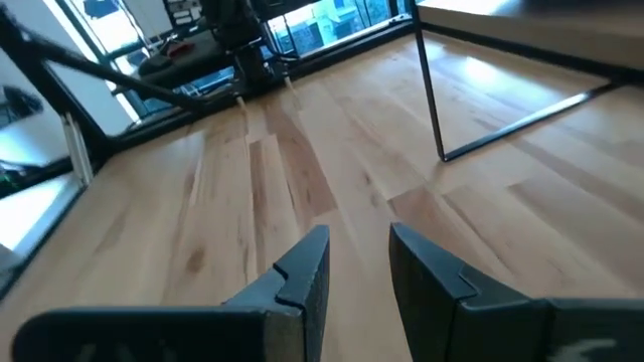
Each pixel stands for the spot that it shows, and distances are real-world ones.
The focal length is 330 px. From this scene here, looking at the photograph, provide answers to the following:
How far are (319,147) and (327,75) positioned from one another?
0.28m

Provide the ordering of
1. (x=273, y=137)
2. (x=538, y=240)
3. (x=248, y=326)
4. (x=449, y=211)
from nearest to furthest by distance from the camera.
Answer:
1. (x=248, y=326)
2. (x=538, y=240)
3. (x=449, y=211)
4. (x=273, y=137)

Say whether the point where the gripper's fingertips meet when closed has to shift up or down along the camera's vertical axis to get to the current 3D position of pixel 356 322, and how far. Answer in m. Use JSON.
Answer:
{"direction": "down", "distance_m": 0.079}

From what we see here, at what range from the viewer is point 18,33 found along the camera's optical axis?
1.809 feet

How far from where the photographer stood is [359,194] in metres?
0.33

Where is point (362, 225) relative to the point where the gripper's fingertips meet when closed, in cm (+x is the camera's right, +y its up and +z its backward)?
(2.1, -2.2, -18.6)

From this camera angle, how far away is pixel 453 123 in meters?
0.38

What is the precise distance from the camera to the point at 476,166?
1.013ft

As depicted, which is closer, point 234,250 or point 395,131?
point 234,250

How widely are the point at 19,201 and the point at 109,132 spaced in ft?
0.70

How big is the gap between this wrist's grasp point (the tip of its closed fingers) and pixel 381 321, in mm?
136

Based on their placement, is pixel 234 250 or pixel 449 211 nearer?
pixel 449 211

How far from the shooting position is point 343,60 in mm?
705

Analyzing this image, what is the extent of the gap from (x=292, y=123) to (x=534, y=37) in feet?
1.19

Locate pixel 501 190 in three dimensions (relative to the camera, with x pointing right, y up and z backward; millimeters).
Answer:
(147, -8, -276)

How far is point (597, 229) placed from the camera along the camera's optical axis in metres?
0.22

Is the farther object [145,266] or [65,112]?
[65,112]

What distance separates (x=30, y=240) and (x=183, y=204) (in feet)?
0.87

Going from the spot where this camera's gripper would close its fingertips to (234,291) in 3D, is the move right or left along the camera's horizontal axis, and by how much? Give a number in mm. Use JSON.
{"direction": "left", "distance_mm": 91}

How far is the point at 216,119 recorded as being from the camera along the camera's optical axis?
2.175 feet

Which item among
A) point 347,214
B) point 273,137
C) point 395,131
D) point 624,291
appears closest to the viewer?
point 624,291

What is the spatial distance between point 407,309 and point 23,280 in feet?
1.73

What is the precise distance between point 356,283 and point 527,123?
0.25m

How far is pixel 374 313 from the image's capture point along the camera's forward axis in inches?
8.85

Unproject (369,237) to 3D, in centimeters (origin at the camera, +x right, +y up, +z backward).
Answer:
(3.6, -4.9, -28.2)

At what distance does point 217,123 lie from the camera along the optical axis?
644 millimetres

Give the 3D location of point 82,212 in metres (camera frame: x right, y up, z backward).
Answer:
(-0.395, -0.051, -0.516)
